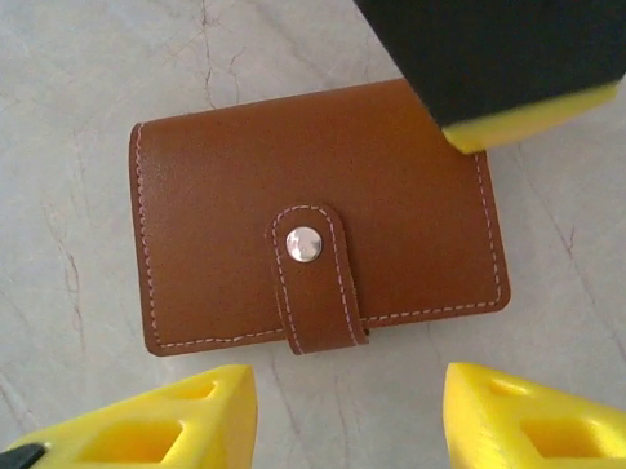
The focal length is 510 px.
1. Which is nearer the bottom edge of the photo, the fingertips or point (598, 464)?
point (598, 464)
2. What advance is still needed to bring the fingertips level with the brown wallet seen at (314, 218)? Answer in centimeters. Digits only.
5.7
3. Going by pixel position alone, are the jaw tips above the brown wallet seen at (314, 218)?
no
